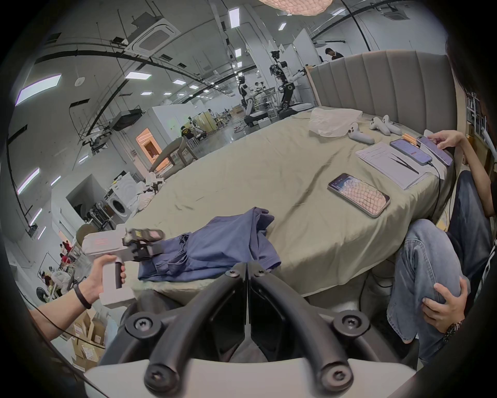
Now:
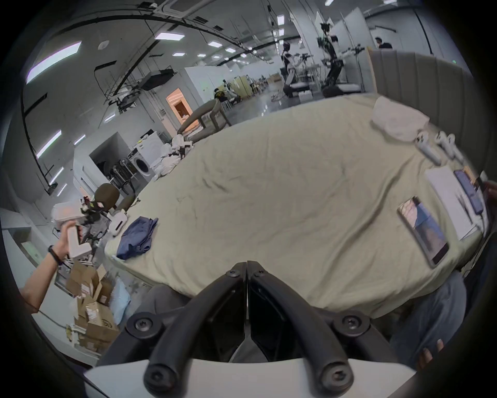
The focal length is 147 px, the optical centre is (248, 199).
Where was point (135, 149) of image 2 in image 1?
[111, 190]
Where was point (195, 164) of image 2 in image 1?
[167, 195]
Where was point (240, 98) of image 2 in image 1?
[206, 134]
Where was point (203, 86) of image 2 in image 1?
[170, 125]
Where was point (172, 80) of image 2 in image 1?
[140, 121]
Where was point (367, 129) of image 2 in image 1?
[305, 138]
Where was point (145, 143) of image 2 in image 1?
[120, 183]
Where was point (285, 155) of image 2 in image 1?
[238, 174]
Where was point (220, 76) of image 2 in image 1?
[185, 114]
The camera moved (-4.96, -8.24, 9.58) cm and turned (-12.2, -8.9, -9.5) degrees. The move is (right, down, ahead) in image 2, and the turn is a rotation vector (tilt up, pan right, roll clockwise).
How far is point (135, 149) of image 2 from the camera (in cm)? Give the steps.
Match in image 1: (111, 190)
Lens distortion: too large to triangulate
Estimated depth ≈ 204.4 cm
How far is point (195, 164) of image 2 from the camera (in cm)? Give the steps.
Match in image 1: (167, 195)
Lens distortion: too large to triangulate
Estimated depth ≈ 80.4 cm
